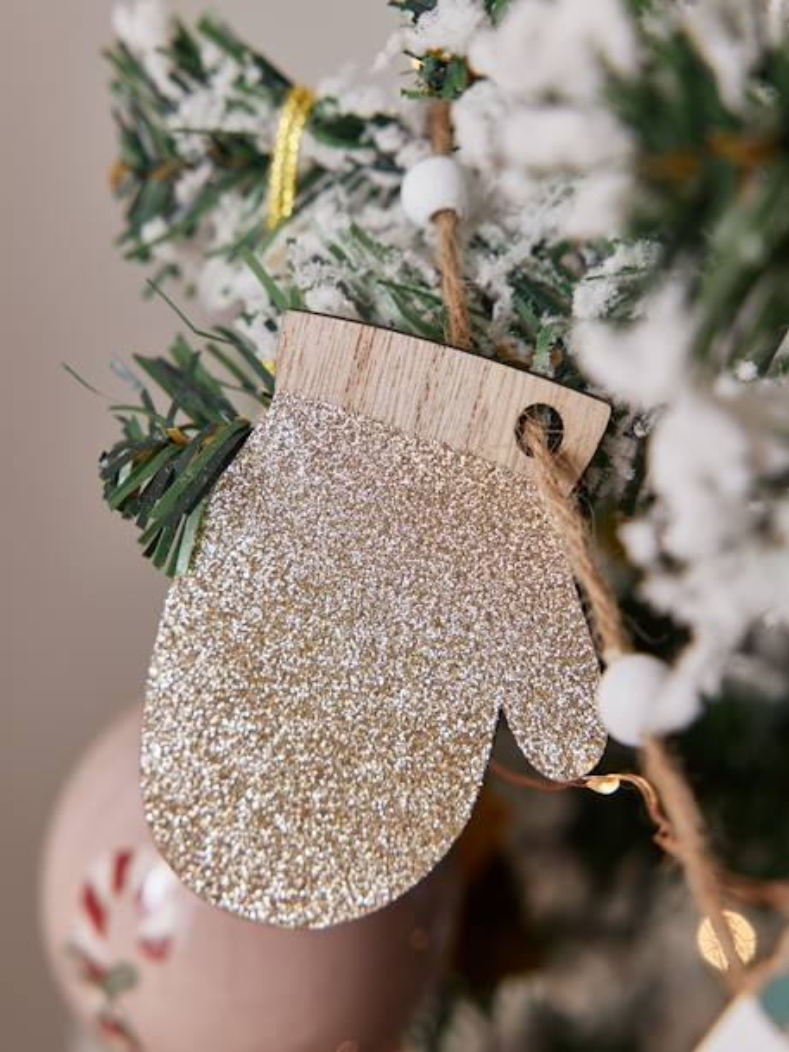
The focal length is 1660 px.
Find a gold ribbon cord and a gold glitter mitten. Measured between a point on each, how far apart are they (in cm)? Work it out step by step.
Gold ribbon cord: pixel (287, 154), depth ≈ 27.2 cm
Gold glitter mitten: pixel (365, 631), depth ≈ 22.7 cm
Offset in the image plane ≈ 7.6 cm
Depth offset = 27.2 - 22.7 = 4.5 cm
Straight-line distance = √(offset in the image plane² + depth offset²) = √(7.6² + 4.5²) = 8.8 cm
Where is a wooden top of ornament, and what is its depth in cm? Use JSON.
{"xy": [432, 391], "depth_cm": 22.7}
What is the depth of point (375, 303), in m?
0.250
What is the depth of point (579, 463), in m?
0.226
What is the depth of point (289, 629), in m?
0.227
